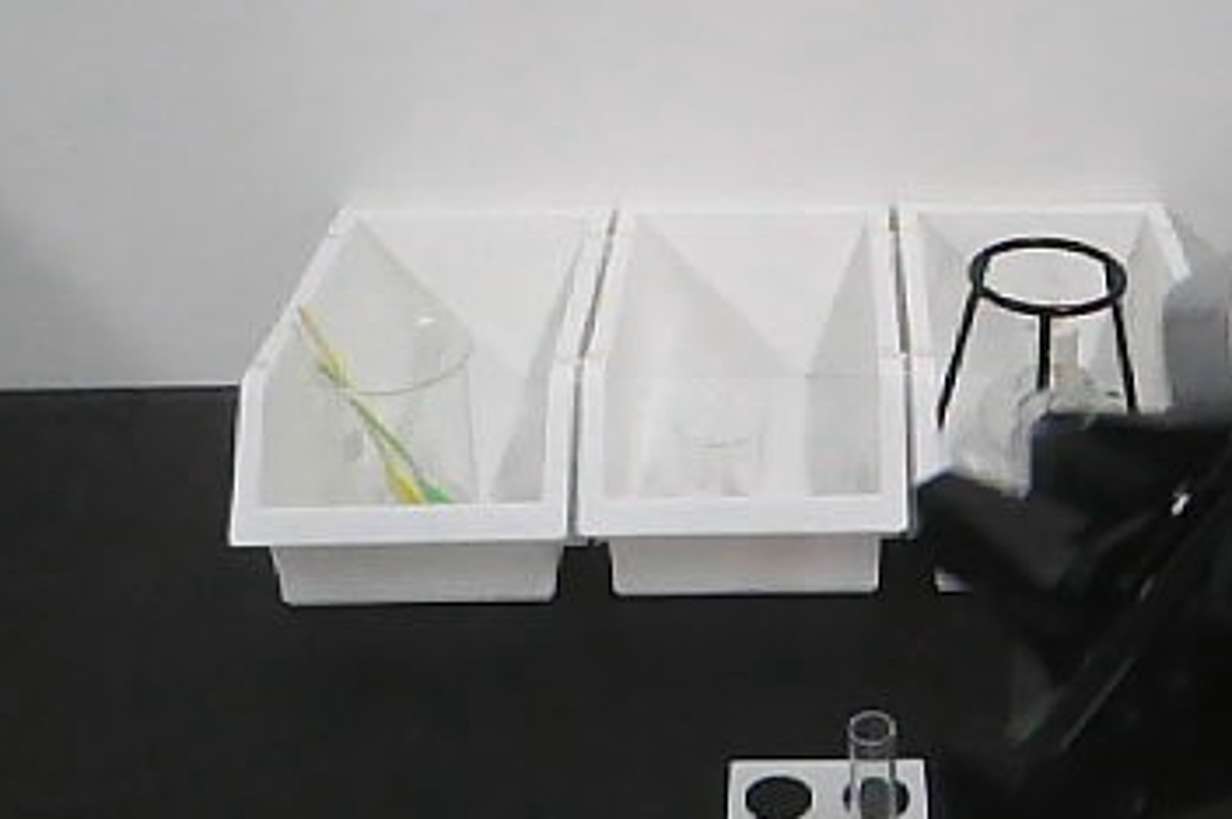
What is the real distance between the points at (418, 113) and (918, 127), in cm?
27.9
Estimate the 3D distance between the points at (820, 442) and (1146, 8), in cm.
30.0
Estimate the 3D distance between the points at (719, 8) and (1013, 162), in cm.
18.9
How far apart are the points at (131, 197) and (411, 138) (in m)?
0.171
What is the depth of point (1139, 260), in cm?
97.9
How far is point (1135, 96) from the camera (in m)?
0.967
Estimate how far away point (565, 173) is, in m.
0.975
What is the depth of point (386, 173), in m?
0.968
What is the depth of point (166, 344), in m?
1.020
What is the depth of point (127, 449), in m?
0.970
